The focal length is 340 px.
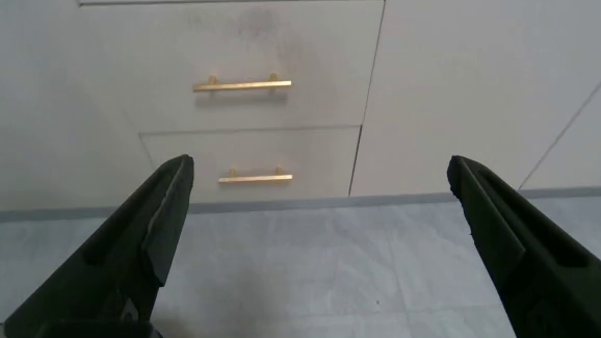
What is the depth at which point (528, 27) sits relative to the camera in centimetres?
53.9

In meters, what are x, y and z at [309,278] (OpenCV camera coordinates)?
(0.019, 0.245, 0.758)

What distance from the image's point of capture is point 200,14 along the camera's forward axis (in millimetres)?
480

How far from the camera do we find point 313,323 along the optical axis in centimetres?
70.2

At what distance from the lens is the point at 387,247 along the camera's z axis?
0.805 metres

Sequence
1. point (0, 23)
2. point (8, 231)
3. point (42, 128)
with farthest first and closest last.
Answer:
point (8, 231) > point (42, 128) > point (0, 23)

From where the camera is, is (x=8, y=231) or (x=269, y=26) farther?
(x=8, y=231)

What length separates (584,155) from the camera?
0.783 m

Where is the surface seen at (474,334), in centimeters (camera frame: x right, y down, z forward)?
(35.7, 33.9, 68.9)

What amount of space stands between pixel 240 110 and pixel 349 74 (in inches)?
8.07

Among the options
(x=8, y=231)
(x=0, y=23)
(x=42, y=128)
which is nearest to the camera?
(x=0, y=23)

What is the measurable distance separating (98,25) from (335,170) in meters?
0.512

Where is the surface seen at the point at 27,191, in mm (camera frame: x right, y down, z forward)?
(-634, 53, 772)

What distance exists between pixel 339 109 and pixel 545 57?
14.31 inches

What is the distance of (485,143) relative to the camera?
2.424 feet

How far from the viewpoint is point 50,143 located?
0.653 meters

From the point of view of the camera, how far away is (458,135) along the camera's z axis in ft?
2.347

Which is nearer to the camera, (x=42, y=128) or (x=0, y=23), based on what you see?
(x=0, y=23)

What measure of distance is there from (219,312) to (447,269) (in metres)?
0.516

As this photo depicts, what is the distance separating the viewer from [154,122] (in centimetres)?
62.7

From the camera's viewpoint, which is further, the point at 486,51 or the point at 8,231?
the point at 8,231

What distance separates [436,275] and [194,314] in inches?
21.17

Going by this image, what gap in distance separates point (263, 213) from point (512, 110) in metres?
0.598
